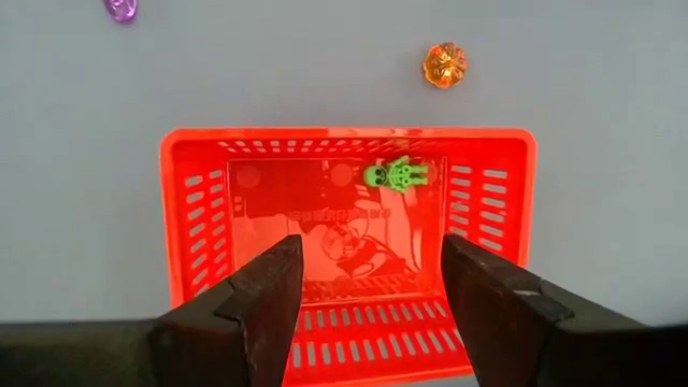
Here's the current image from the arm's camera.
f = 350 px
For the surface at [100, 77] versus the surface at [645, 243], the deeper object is the surface at [645, 243].
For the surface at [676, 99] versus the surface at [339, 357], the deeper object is the surface at [676, 99].
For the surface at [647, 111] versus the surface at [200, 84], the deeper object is the surface at [647, 111].
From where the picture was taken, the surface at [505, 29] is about 8.0 inches away.
